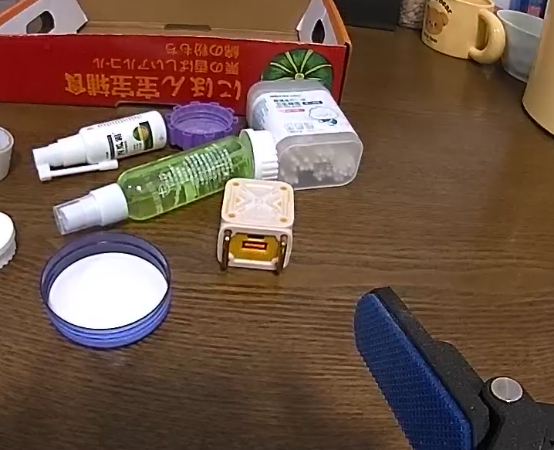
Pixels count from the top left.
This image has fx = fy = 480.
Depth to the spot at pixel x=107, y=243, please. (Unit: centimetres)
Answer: 25.1 cm
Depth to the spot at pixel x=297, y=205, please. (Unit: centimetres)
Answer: 31.2 cm
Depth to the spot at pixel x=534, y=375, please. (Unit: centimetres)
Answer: 22.6 cm
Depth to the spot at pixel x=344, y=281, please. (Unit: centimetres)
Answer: 26.7 cm
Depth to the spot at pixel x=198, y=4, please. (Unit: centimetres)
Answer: 53.0 cm
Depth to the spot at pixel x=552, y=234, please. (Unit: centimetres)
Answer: 31.6 cm
